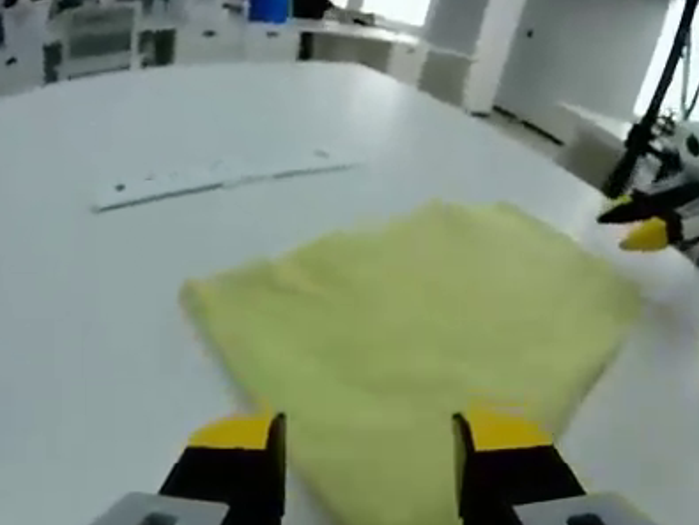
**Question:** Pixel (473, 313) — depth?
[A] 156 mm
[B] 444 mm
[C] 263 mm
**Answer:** C

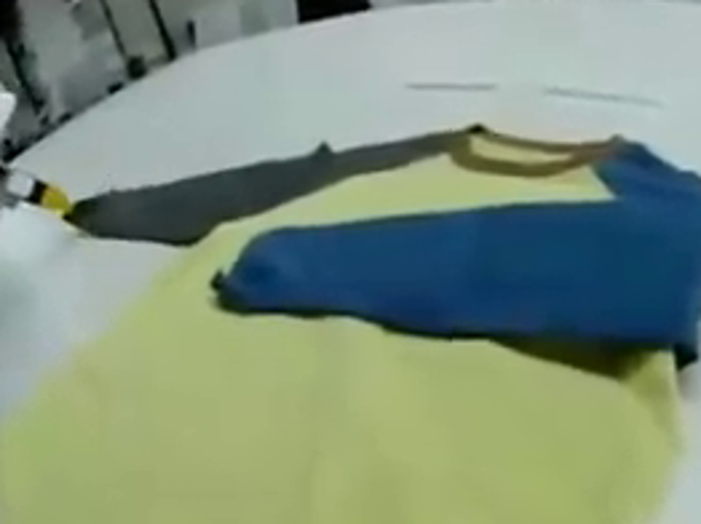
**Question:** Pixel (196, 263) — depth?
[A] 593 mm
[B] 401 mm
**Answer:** B

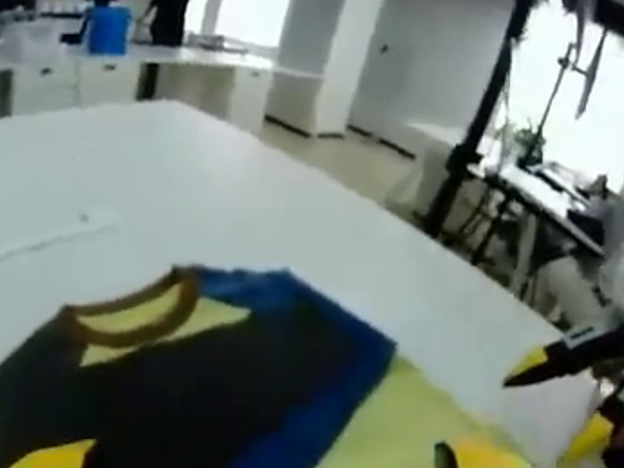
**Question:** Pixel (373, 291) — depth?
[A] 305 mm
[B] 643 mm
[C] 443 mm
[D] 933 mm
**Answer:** C

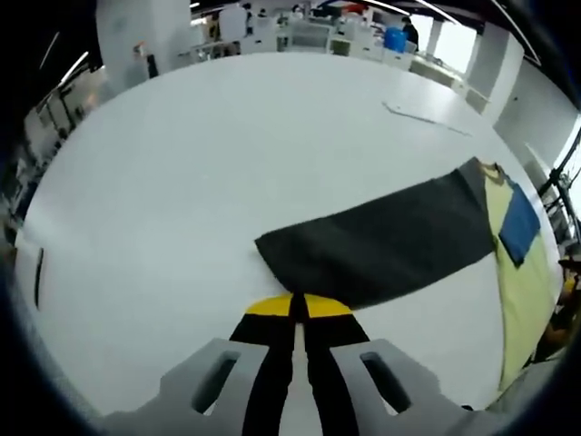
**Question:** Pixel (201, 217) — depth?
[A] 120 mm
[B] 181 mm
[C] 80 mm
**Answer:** B

